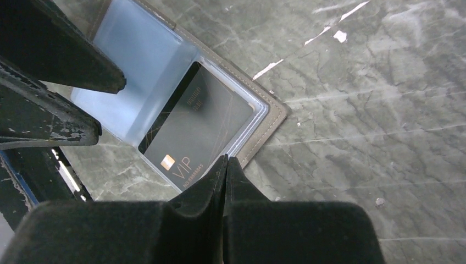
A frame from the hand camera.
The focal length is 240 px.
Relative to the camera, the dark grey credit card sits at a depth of 16.7 cm.
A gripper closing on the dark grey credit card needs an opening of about 5.3 cm.
